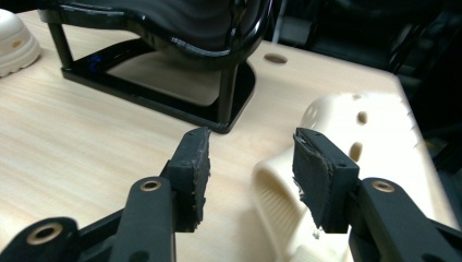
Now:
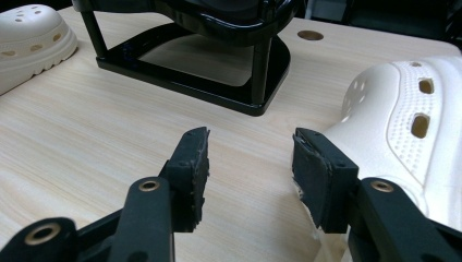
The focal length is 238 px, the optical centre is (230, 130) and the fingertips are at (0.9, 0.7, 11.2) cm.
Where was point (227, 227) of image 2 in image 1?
[191, 242]
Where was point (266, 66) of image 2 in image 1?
[232, 88]
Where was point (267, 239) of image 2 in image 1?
[229, 253]
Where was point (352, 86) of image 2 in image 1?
[307, 112]
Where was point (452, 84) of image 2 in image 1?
[383, 117]
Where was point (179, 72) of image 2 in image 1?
[147, 88]
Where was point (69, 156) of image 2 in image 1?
[26, 171]
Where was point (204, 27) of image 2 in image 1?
[175, 50]
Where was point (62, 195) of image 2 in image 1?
[17, 214]
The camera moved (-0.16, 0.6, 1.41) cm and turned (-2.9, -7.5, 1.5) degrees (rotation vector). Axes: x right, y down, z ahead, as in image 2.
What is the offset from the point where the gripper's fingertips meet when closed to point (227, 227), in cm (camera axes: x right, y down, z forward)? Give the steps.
Same point in image 1: (191, 242)
Lens distortion: small
Corrected for the turn = (191, 242) rotated by (2.9, 7.5, -1.5) degrees = (226, 227)
Shift in x = 226 - 227 = -1 px, too small to triangulate
Depth by eye ~ 18.6 cm
Right of the camera = (x - centre x) * depth / focal length = (227 - 230) * 18.6 / 238 = -0.2 cm
Down from the camera = (y - centre y) * depth / focal length = (227 - 130) * 18.6 / 238 = 7.6 cm
Offset = (right, down, depth) - fingertips = (-0.2, 7.6, 18.6) - (0.9, 0.7, 11.2) = (-1.1, 6.9, 7.4) cm
If I closed now, would that point be between the fingertips? no
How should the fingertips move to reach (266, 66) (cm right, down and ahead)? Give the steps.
Same point in image 1: (232, 88)
Lens distortion: small
Corrected for the turn = (232, 88) rotated by (2.9, 7.5, -1.5) degrees = (262, 75)
Shift in y = 75 - 66 = 9 px, too small to triangulate
Depth by eye ~ 24.6 cm
Right of the camera = (x - centre x) * depth / focal length = (266 - 230) * 24.6 / 238 = 3.7 cm
Down from the camera = (y - centre y) * depth / focal length = (66 - 130) * 24.6 / 238 = -6.6 cm
Offset = (right, down, depth) - fingertips = (3.7, -6.6, 24.6) - (0.9, 0.7, 11.2) = (2.8, -7.3, 13.4) cm
If I closed now, would that point be between the fingertips? no
